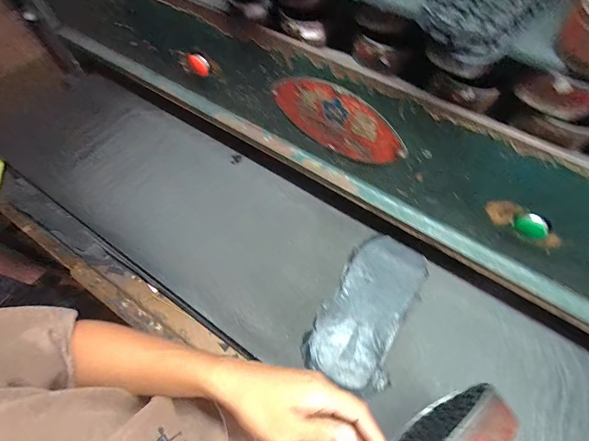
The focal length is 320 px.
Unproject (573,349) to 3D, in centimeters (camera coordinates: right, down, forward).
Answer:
(47.1, 21.7, 53.2)

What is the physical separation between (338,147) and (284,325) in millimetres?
328

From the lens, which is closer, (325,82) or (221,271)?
(325,82)

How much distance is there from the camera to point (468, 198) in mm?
461

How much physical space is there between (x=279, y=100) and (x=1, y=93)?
88.0 centimetres

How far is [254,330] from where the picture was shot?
1.838ft

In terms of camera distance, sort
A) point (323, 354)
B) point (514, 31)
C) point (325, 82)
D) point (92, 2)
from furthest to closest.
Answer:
1. point (92, 2)
2. point (323, 354)
3. point (325, 82)
4. point (514, 31)

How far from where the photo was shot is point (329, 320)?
21.91 inches

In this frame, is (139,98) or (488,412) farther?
(139,98)

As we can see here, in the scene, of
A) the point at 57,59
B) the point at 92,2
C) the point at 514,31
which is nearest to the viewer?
the point at 514,31

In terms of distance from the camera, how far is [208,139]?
29.06 inches

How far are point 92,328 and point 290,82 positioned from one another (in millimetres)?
433

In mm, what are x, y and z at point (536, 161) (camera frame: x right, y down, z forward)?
(276, -68, 360)

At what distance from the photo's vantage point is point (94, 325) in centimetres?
39.1

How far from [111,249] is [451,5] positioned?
70.8 cm

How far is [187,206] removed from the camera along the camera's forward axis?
27.19 inches

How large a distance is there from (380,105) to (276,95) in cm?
18.2

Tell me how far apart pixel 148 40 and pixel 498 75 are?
0.650 meters

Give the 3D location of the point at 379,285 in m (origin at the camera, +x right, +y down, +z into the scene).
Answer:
(0.156, 0.119, 0.580)

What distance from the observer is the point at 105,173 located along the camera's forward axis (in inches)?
28.99

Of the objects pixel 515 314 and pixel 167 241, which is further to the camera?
pixel 167 241

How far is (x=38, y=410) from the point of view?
22.3 centimetres

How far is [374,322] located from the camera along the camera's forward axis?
555mm
